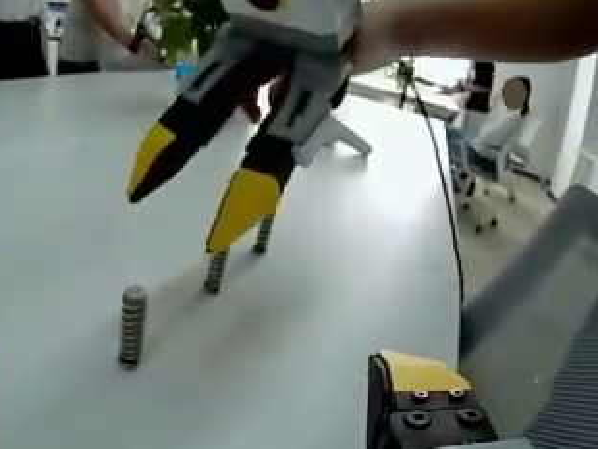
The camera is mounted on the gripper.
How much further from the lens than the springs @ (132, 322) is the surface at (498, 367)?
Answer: ~0.097 m
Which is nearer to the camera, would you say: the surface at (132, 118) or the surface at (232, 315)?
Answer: the surface at (232, 315)
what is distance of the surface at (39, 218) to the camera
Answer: ~0.346 m
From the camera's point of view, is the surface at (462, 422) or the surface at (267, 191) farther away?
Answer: the surface at (267, 191)
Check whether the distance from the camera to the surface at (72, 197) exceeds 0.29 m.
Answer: yes
